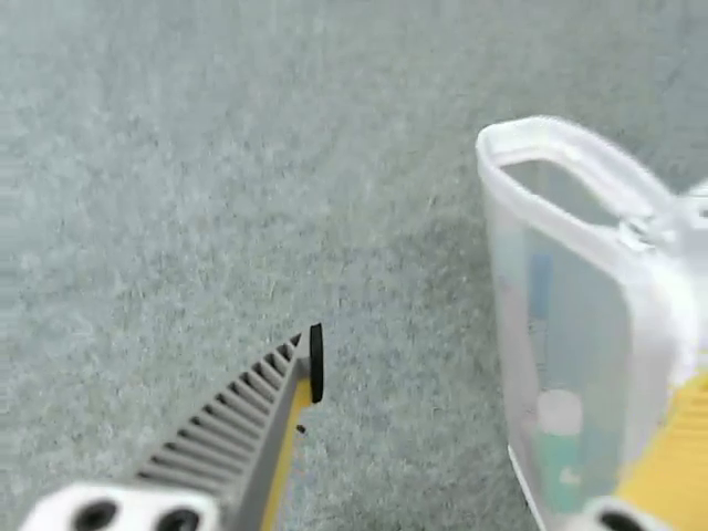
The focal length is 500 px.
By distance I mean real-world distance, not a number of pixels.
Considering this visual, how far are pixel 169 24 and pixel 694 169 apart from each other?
1.364 ft

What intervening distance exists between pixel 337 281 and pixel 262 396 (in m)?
0.233

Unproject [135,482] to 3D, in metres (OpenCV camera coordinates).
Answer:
(-0.033, 0.035, 0.080)

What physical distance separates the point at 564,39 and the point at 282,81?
229mm

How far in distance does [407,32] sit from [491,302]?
22.2cm

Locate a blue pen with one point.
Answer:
[539,300]

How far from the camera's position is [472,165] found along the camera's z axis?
1.218 ft

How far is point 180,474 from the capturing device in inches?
3.23

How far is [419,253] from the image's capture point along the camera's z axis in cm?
35.0

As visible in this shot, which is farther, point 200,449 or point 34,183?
point 34,183

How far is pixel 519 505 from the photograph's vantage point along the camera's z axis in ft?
1.016

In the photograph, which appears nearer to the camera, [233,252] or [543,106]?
[233,252]

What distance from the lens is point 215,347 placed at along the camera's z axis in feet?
1.070

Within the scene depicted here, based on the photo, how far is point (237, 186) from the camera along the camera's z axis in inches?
14.10

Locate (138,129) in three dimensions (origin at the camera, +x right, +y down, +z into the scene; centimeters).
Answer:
(-14.7, -9.4, 36.6)

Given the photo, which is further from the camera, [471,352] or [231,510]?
[471,352]

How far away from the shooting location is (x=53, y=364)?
31.9 centimetres

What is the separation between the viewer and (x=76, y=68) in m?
0.377
